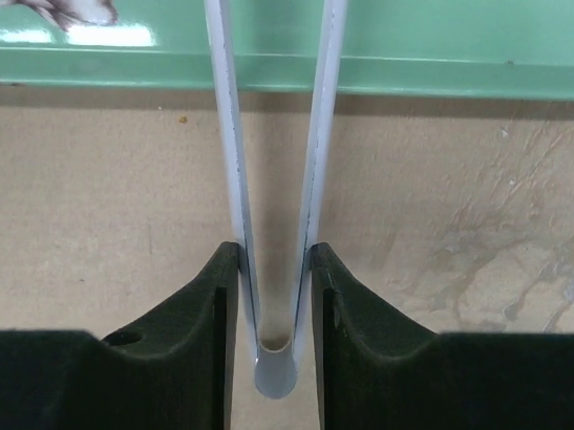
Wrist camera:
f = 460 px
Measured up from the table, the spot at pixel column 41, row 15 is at 0.0 inches.
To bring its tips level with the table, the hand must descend 1.1 inches.
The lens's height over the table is 6.6 inches.
